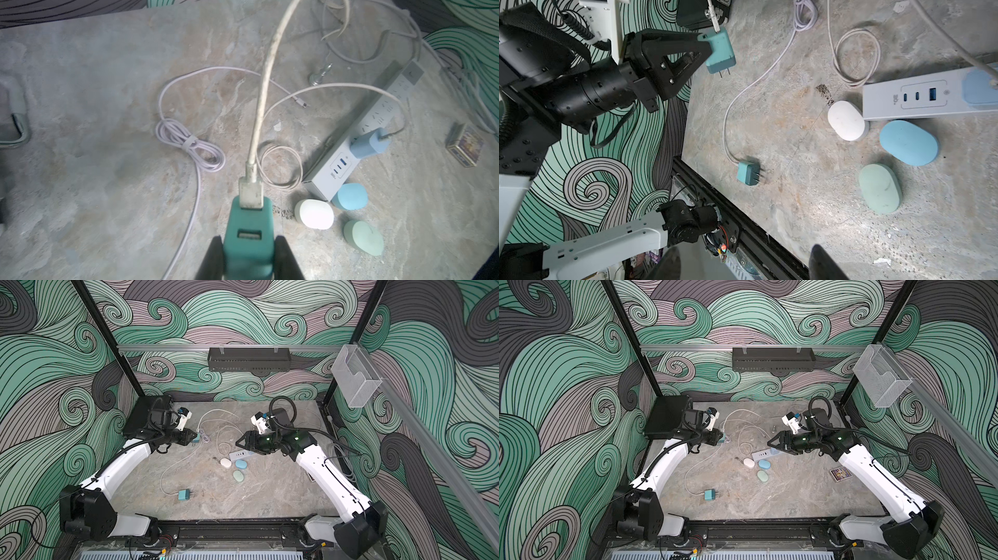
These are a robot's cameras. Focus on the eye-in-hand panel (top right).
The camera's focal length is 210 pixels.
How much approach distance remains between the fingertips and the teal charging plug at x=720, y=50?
233 mm
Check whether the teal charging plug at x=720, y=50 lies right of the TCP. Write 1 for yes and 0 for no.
0
